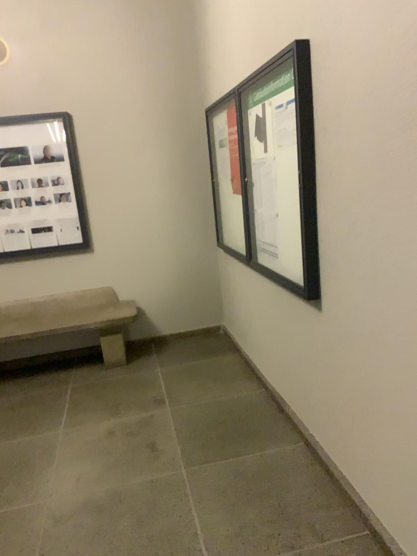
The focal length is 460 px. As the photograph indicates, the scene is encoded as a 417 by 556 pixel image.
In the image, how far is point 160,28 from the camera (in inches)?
152

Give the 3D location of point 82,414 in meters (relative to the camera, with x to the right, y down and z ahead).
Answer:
(-0.84, 0.96, 3.11)

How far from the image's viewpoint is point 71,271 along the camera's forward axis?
409cm

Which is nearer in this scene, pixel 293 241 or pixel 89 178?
pixel 293 241

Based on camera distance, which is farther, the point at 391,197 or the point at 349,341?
the point at 349,341

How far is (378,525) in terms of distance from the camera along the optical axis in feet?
6.08

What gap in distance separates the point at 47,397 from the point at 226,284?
1724 mm

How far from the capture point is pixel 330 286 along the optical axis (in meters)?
2.04

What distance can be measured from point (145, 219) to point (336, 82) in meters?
2.63

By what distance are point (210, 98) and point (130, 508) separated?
113 inches

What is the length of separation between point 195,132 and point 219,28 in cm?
95

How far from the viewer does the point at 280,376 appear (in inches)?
115

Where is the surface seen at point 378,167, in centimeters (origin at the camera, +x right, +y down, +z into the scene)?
(57, -35, 154)

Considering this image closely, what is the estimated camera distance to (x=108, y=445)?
107 inches

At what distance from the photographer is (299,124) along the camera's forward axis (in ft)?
6.64

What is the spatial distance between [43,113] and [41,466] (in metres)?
2.73

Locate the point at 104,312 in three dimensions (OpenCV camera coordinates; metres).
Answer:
(-0.87, 0.34, 3.88)

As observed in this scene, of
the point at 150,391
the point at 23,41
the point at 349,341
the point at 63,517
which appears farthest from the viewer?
the point at 23,41

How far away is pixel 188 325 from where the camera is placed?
4430 millimetres

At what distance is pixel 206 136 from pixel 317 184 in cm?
206

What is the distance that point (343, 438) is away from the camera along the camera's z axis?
2.10m

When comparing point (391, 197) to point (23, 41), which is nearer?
point (391, 197)

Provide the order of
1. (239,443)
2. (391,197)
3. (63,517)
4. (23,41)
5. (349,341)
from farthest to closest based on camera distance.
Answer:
(23,41) > (239,443) > (63,517) > (349,341) > (391,197)
